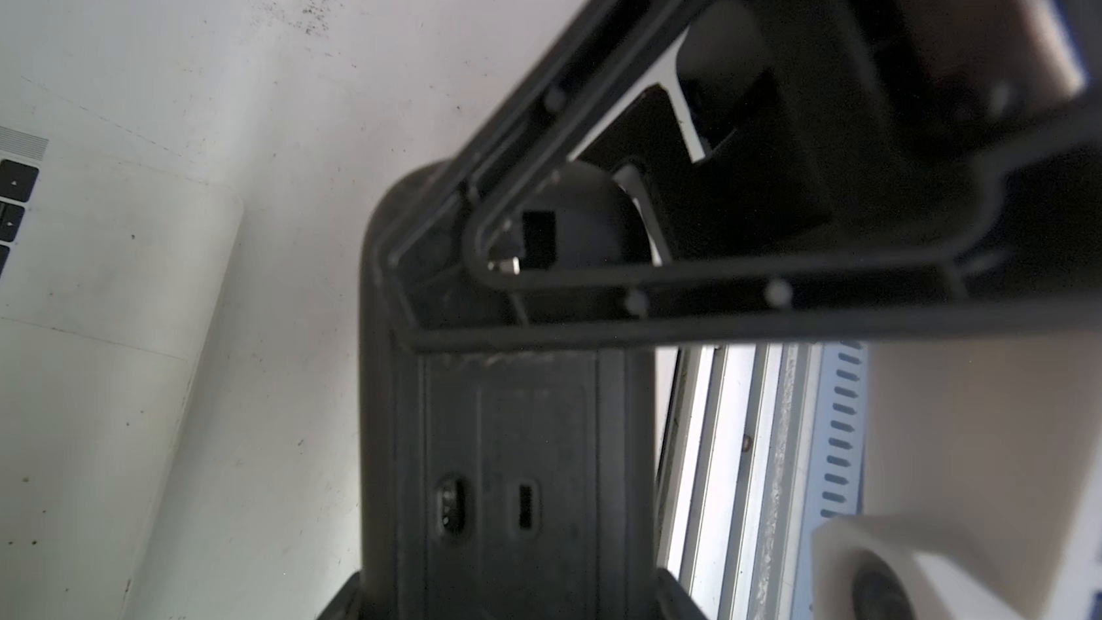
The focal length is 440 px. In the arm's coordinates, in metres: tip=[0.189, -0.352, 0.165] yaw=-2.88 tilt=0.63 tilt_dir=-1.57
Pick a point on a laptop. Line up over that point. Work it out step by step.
Laptop: pixel (63, 251)
Where the gripper would land: (517, 589)
Offset right in the picture ≈ -0.195 m
Offset up in the picture ≈ 0.106 m
Picture right, in the arm's axes = (cos(yaw), sin(yaw)) = (cos(-2.88), sin(-2.88)) = (-0.966, -0.259)
Picture up, in the arm's axes = (-sin(yaw), cos(yaw)) = (0.259, -0.966)
Move = offset right * picture right + offset up * picture up = -0.195 * (-0.966, -0.259) + 0.106 * (0.259, -0.966) = (0.216, -0.052) m
New position = tip + move = (0.189, -0.352) + (0.216, -0.052) = (0.405, -0.404) m
Distance to move = sqrt(0.216^2 + (-0.052)^2) = 0.222 m
Already lined up (within 0.02 m)? 0.222 >= 0.02, so no
